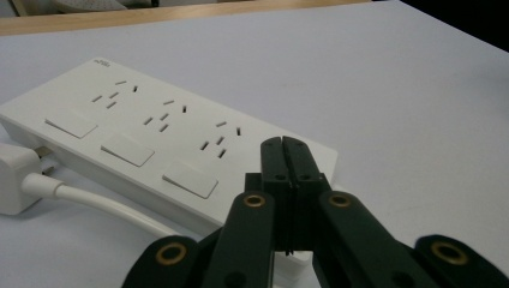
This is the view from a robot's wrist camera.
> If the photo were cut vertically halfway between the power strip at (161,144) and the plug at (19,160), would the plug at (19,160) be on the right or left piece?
Left.
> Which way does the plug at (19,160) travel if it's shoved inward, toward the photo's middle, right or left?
Right.
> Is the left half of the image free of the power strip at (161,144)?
No.
